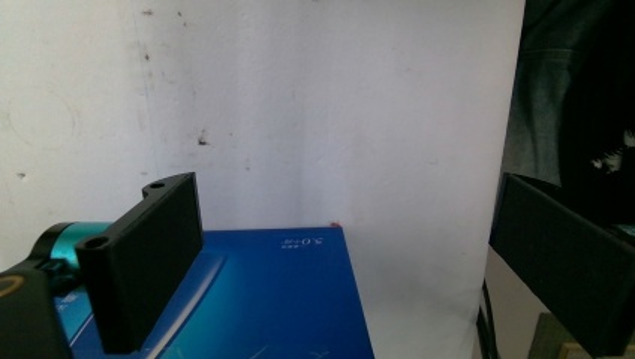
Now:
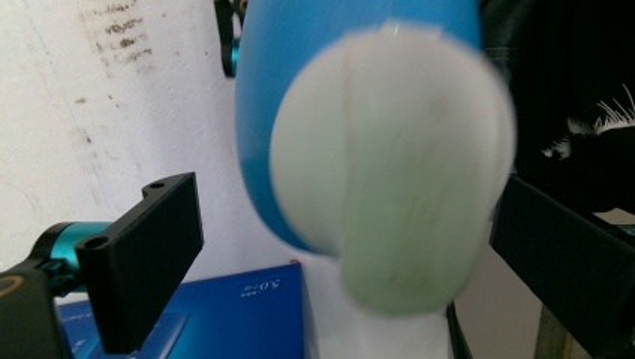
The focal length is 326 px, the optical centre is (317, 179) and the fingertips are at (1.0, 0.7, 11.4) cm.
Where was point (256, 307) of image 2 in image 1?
[298, 261]
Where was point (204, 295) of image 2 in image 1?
[241, 242]
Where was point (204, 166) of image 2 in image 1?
[262, 105]
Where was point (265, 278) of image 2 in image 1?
[307, 235]
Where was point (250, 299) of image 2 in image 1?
[291, 252]
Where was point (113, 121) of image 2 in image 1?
[176, 41]
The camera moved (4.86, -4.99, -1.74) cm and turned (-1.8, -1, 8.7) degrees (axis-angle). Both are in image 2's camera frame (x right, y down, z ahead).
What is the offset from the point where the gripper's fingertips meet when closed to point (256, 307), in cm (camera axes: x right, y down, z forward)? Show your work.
Match in image 1: (298, 261)
Lens distortion: small
Corrected for the turn = (298, 261) rotated by (1.8, 1, -8.7) degrees = (316, 252)
Parallax in x = 316 − 256 = 60 px
Pixels from centre = 316 − 317 = -1 px
Depth = (focal length × move right − pixels from centre × move ahead) ÷ parallax = (326 × 4.86 − (-1) × (-1.74)) ÷ 60 = (1584.36 − 1.74) ÷ 60 = 1582.62 ÷ 60 = 26.4 cm
Right of the camera = (x − centre x) × depth ÷ focal length = (256 − 317) × 26.4 ÷ 326 = -4.9 cm
Down from the camera = (y − centre y) × depth ÷ focal length = (307 − 179) × 26.4 ÷ 326 = 10.4 cm
Offset = (right, down, depth) − fingertips = (-4.9, 10.4, 26.4) − (1.0, 0.7, 11.4) = (-5.9, 9.7, 15.0) cm
Between the fingers? no
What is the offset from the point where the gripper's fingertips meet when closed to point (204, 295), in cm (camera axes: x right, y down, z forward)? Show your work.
Match in image 1: (241, 242)
Lens distortion: small
Corrected for the turn = (241, 242) rotated by (1.8, 1, -8.7) degrees = (257, 241)
Parallax in y = 241 − 295 = -54 px
Pixels from centre = 241 − 179 = 62 px
Depth = (focal length × move down − pixels from centre × move ahead) ÷ parallax = (326 × (-4.99) − 62 × (-1.74)) ÷ (-54) = (-1626.74 − (-107.88)) ÷ (-54) = -1518.86 ÷ (-54) = 28.1 cm
Right of the camera = (x − centre x) × depth ÷ focal length = (204 − 317) × 28.1 ÷ 326 = -9.7 cm
Down from the camera = (y − centre y) × depth ÷ focal length = (295 − 179) × 28.1 ÷ 326 = 10.0 cm
Offset = (right, down, depth) − fingertips = (-9.7, 10.0, 28.1) − (1.0, 0.7, 11.4) = (-10.7, 9.3, 16.7) cm
Between the fingers? no
